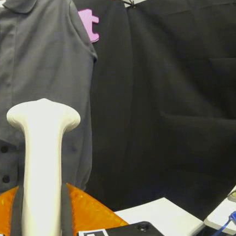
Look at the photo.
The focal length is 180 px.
The steamer at (43, 172) lies at roughly 125 mm from the camera.
Relative to the camera, the point at (34, 230) sits at a depth of 85 mm.
The z-distance from the camera to the point at (17, 165) is 308 mm.
The estimated depth of the point at (40, 41) from the camera is 321 mm.
The point at (161, 179) sits 1144 mm from the camera.
The point at (60, 75) appears at a camera distance of 346 mm.
